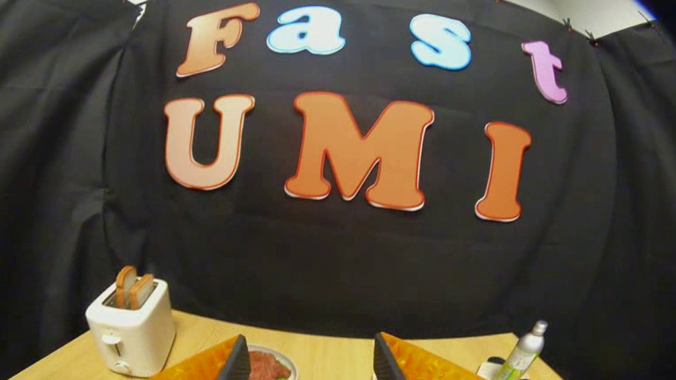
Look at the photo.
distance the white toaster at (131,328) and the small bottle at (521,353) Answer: 68.9 centimeters
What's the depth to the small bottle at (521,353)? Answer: 37.2 centimeters
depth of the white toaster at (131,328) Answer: 31.9 centimeters
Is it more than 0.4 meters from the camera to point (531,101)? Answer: Yes
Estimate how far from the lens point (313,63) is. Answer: 73.0 centimeters
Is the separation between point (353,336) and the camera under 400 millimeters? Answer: No
